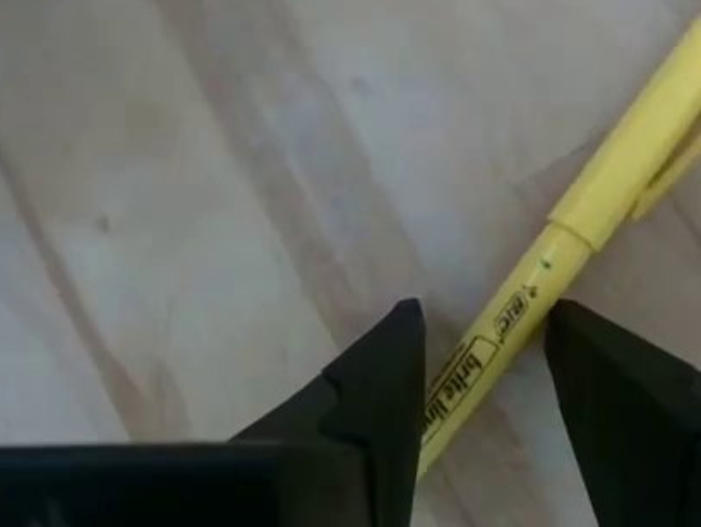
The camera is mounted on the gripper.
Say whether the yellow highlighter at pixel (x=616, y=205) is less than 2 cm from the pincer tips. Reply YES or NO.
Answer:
NO
